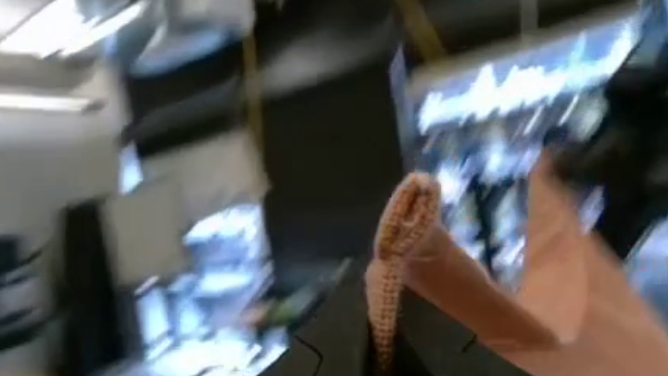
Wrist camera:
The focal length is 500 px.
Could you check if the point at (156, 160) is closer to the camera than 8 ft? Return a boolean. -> false
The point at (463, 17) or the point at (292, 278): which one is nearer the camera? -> point at (463, 17)
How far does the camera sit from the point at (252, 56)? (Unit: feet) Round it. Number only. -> 11
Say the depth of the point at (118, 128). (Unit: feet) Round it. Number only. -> 13
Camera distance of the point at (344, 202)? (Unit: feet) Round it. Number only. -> 10
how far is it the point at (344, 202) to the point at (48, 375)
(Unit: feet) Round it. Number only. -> 8
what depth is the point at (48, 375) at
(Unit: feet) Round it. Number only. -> 11
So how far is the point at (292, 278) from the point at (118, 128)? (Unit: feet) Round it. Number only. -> 6
